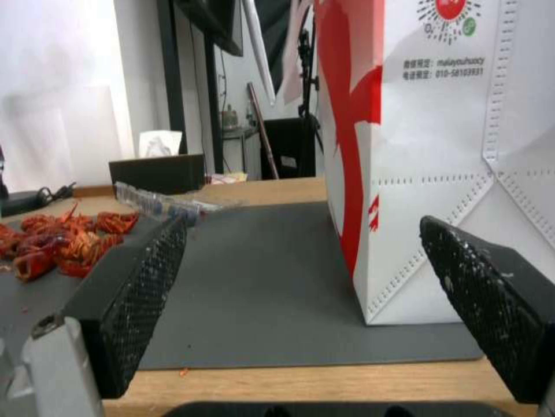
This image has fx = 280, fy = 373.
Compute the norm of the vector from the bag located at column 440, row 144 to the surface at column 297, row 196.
around 0.454 metres
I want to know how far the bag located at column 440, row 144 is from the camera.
around 0.208 metres
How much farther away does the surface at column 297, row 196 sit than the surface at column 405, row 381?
around 0.469 metres
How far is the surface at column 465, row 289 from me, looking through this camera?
around 0.095 metres
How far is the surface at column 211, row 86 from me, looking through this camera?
around 1.365 metres
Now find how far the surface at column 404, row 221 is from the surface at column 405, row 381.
around 0.087 metres
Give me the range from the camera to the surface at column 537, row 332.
around 0.071 metres
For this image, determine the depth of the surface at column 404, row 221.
around 0.219 metres
